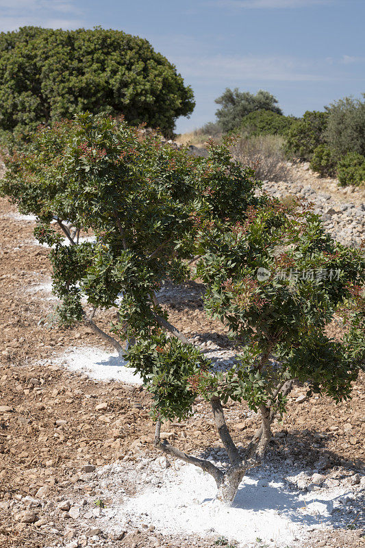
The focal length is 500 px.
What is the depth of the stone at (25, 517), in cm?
449.2
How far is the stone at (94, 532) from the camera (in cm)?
435.5
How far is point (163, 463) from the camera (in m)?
5.44
